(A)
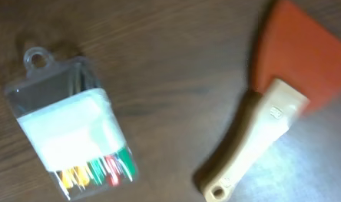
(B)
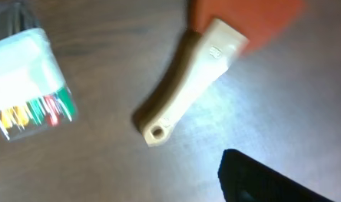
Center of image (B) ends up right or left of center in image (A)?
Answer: right
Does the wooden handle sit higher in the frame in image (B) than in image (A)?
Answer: yes
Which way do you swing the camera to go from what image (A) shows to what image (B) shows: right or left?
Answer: right
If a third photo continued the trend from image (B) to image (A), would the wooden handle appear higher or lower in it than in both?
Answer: lower
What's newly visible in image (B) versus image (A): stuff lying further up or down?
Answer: down
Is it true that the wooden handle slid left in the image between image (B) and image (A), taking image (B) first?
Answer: no
